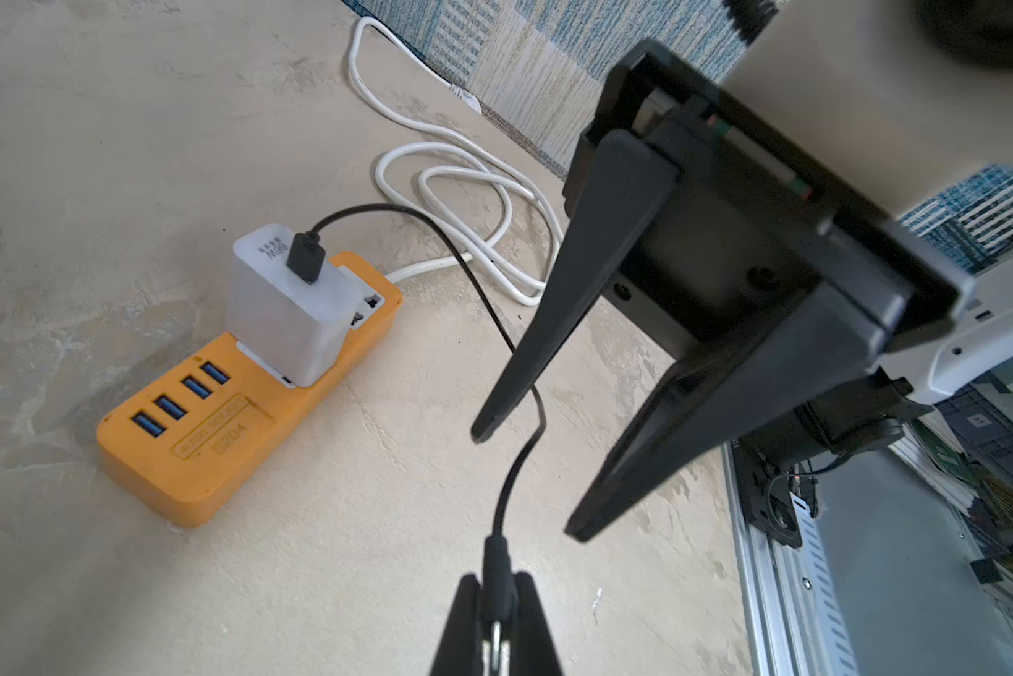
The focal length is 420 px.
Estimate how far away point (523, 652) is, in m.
0.070
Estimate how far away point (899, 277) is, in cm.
9.5
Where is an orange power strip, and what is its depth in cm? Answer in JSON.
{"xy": [192, 434], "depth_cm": 16.9}
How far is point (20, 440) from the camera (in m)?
0.163
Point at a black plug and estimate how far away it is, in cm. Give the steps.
Pixel: (307, 256)
Opposite edges: (300, 277), (313, 233)
Size in the image = √((313 − 300)² + (277 − 233)²) = 46 px
Real size ≈ 1.8 cm
Distance from the camera = focal length × real size / size in the image = 420 × 1.8 / 46 = 16.4 cm
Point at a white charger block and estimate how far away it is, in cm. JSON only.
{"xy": [291, 318], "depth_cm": 17.8}
